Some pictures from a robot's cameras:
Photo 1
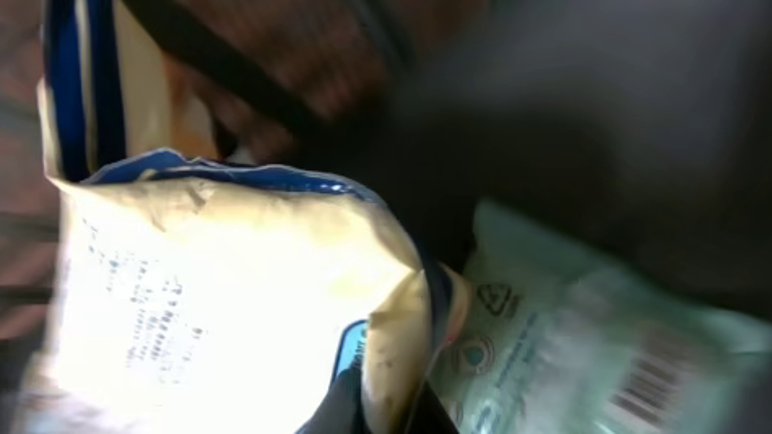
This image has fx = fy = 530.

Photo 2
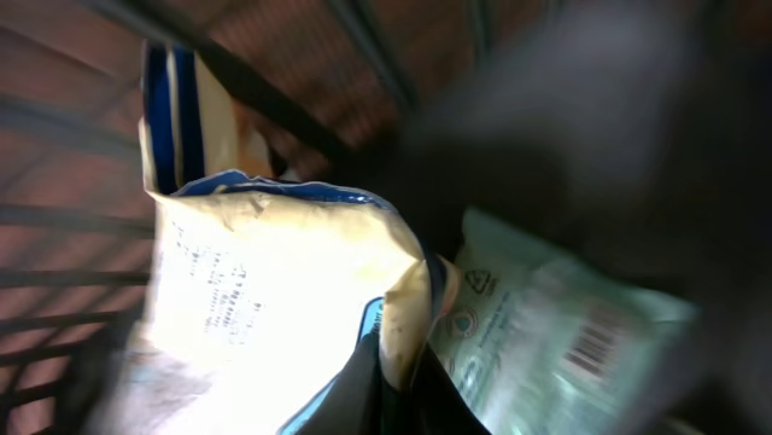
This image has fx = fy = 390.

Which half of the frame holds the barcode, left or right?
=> right
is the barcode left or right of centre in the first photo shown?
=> right
